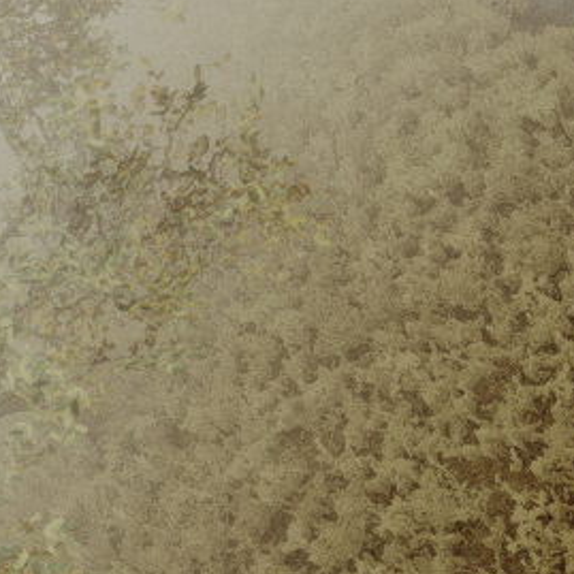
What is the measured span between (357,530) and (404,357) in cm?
191

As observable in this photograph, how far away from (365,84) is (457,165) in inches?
130

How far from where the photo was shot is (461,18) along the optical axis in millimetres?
10960

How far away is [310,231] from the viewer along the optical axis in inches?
329

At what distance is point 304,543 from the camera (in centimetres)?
765

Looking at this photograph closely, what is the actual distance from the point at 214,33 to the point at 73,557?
12779 mm

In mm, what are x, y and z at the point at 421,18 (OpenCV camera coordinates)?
(2354, -4710, 11782)

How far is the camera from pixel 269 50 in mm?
14573

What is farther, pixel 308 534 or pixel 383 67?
pixel 383 67

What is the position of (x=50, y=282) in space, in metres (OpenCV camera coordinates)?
(-2.45, -0.05, 7.14)

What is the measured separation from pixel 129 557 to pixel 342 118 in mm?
7770

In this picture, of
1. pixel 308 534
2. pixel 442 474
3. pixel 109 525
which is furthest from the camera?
pixel 109 525

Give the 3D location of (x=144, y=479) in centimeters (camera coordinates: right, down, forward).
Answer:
(-206, 276, 995)

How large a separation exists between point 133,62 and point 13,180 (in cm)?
1143

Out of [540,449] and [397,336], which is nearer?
[540,449]

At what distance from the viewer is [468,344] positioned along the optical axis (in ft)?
26.2

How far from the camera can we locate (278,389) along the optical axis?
939cm

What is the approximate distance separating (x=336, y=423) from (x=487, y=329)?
2249 mm

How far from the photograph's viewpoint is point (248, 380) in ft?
31.5

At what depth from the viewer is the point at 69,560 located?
31.4 feet

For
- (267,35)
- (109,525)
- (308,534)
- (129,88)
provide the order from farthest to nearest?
(129,88) → (267,35) → (109,525) → (308,534)

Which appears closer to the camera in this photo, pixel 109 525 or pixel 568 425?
pixel 568 425

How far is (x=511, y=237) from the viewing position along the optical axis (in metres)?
7.77
